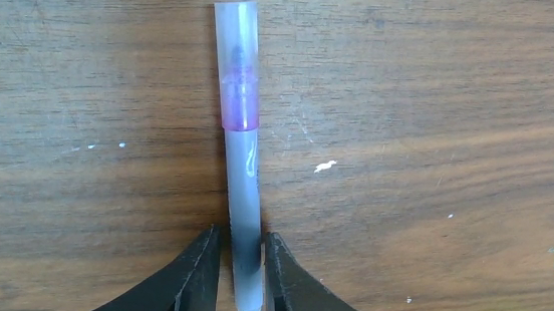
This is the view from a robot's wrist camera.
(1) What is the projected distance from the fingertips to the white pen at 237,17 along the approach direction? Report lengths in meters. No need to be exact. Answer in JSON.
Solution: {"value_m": 0.03}
